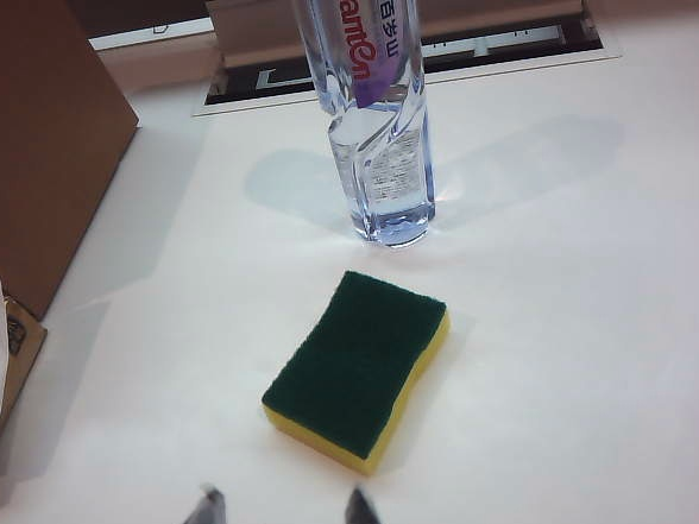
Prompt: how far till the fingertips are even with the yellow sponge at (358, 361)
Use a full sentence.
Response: Projected onto the approach axis, the distance from the fingertips to the yellow sponge at (358, 361) comes to 17.7cm.

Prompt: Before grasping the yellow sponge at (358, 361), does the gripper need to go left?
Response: no

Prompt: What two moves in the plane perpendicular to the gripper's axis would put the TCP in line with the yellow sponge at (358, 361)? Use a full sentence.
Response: The alignment correction needed for the yellow sponge at (358, 361) in the gripper's frame is 1.6cm right and 11.7cm down.

